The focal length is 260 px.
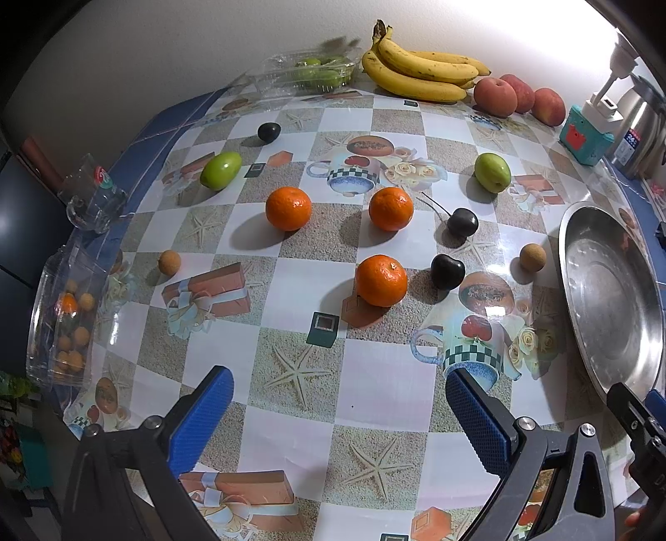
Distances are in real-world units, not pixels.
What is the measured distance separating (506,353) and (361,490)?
149 mm

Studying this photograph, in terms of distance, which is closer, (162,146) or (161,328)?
(161,328)

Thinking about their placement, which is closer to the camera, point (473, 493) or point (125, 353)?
point (473, 493)

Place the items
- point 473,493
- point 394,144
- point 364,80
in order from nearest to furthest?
point 473,493
point 394,144
point 364,80

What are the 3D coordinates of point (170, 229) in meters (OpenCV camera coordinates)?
(-0.196, -0.074, 0.247)

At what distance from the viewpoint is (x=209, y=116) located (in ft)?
1.13

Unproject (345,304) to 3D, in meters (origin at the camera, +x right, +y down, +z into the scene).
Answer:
(0.006, 0.008, 0.193)

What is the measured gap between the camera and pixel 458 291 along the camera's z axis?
18.8cm

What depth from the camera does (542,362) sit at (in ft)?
0.51

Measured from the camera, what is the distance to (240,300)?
203 millimetres

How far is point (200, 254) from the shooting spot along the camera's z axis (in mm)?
227

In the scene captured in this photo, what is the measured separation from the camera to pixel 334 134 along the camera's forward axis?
27.2cm

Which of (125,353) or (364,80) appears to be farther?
(364,80)

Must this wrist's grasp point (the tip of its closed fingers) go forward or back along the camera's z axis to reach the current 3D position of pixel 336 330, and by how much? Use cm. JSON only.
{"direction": "forward", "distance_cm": 5.5}

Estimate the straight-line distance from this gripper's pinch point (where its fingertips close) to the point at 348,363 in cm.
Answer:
4.8

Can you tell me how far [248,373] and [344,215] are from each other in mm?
158

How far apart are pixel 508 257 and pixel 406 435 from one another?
17.5cm

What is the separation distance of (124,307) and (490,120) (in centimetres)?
55.3

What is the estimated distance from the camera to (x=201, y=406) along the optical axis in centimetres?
7.6

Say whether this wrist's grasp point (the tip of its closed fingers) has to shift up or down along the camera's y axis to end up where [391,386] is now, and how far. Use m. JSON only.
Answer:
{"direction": "down", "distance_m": 0.031}

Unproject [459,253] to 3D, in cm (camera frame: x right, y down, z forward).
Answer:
(10.5, -3.4, 20.1)

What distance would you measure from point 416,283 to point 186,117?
1.815 ft

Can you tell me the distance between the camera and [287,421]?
6.49 inches

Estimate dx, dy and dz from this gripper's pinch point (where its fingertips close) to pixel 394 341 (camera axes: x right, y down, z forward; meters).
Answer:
(0.041, 0.000, 0.048)

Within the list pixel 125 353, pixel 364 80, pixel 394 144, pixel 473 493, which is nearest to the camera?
pixel 473 493

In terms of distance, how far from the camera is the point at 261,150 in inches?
10.87

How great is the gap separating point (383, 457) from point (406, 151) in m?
0.30
